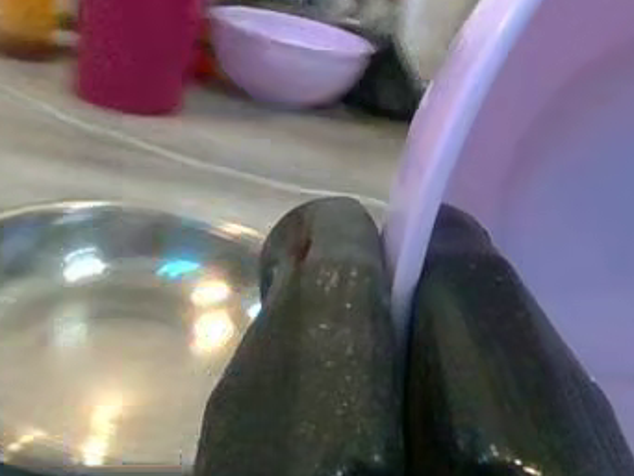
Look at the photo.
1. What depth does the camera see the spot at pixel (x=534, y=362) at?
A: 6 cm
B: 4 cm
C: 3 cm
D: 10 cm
A
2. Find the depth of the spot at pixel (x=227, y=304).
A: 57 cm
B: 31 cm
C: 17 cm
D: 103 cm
B
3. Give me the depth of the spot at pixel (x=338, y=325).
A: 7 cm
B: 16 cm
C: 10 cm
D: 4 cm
A
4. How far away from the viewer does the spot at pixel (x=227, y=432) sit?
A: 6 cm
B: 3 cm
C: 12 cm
A
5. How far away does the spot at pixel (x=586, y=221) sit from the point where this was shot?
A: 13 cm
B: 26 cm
A
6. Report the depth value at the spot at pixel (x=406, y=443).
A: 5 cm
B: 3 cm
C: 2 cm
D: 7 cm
D
